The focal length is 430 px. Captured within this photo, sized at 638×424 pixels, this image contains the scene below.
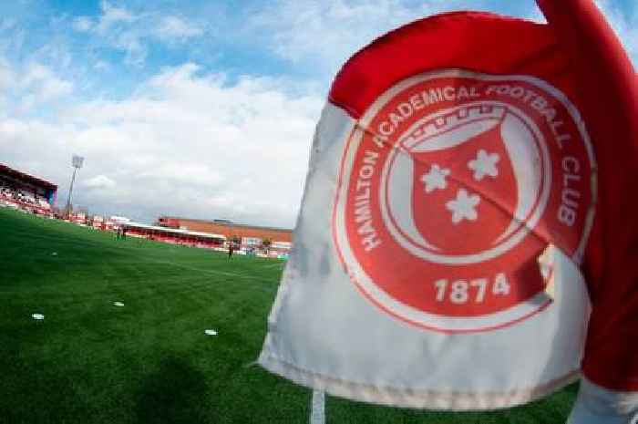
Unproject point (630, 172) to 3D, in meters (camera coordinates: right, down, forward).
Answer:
(0.87, -0.11, 1.21)

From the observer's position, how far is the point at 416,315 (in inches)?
60.2

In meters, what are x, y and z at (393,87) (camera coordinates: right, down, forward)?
(0.29, -0.49, 1.71)

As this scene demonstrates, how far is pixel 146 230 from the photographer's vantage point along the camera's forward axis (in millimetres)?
74125

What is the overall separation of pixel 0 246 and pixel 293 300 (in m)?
14.4

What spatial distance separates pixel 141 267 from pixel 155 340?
958cm

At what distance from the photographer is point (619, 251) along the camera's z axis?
125 cm

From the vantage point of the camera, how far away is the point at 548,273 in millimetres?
1441

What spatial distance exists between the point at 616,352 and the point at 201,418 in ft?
12.4

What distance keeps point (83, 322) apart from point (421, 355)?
629 cm

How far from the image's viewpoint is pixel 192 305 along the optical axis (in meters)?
9.22

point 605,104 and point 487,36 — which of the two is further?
point 487,36

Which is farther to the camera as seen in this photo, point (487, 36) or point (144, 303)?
point (144, 303)

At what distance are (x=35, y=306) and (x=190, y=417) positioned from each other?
4.10 meters

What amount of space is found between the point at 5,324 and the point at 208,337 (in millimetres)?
2677

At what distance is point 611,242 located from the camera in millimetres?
1279

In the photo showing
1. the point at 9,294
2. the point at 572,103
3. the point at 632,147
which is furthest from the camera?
the point at 9,294

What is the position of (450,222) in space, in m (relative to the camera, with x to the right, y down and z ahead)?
(0.49, 0.04, 1.60)

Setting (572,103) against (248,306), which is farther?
(248,306)

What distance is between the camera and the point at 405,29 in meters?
1.61

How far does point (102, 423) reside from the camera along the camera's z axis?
365cm

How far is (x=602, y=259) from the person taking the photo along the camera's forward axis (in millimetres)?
1361

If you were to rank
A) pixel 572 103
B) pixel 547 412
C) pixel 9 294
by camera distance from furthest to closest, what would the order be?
pixel 9 294 → pixel 547 412 → pixel 572 103
